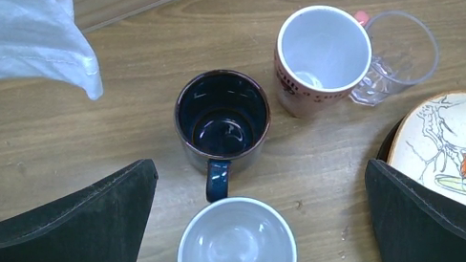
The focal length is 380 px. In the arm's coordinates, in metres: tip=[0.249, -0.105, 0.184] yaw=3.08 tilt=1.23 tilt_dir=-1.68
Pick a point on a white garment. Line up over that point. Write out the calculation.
White garment: pixel (23, 33)
Where the gripper would land: (247, 199)
Gap right in the image ≈ -0.093 m
Gap up in the image ≈ 0.047 m
Image right, in the arm's axes = (cos(yaw), sin(yaw)) = (cos(3.08), sin(3.08)) = (-0.998, 0.062)
Image up, in the arm's axes = (-sin(yaw), cos(yaw)) = (-0.062, -0.998)
Move = gap right × image right + gap up × image up = -0.093 × (-0.998, 0.062) + 0.047 × (-0.062, -0.998) = (0.090, -0.053) m
Goal = tip + move = (0.249, -0.105) + (0.090, -0.053) = (0.339, -0.158) m
Length of the move = √(0.090² + (-0.053)²) = 0.104 m
Already lined up (within 0.02 m)? 0.104 ≥ 0.02, so no
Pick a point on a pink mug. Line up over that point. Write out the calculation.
Pink mug: pixel (323, 50)
Where the gripper would land: (247, 199)
Gap right in the image ≈ 0.062 m
Gap up in the image ≈ 0.130 m
Image right, in the arm's axes = (cos(yaw), sin(yaw)) = (cos(3.08), sin(3.08)) = (-0.998, 0.062)
Image up, in the arm's axes = (-sin(yaw), cos(yaw)) = (-0.062, -0.998)
Move = gap right × image right + gap up × image up = 0.062 × (-0.998, 0.062) + 0.130 × (-0.062, -0.998) = (-0.070, -0.126) m
Goal = tip + move = (0.249, -0.105) + (-0.070, -0.126) = (0.179, -0.231) m
Length of the move = √((-0.070)² + (-0.126)²) = 0.144 m
Already lined up (within 0.02 m)? 0.144 ≥ 0.02, so no
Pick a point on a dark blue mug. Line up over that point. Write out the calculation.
Dark blue mug: pixel (222, 117)
Where the gripper would land: (247, 199)
Gap right in the image ≈ -0.019 m
Gap up in the image ≈ 0.078 m
Image right, in the arm's axes = (cos(yaw), sin(yaw)) = (cos(3.08), sin(3.08)) = (-0.998, 0.062)
Image up, in the arm's axes = (-sin(yaw), cos(yaw)) = (-0.062, -0.998)
Move = gap right × image right + gap up × image up = -0.019 × (-0.998, 0.062) + 0.078 × (-0.062, -0.998) = (0.014, -0.079) m
Goal = tip + move = (0.249, -0.105) + (0.014, -0.079) = (0.263, -0.184) m
Length of the move = √(0.014² + (-0.079)²) = 0.080 m
Already lined up (within 0.02 m)? 0.080 ≥ 0.02, so no
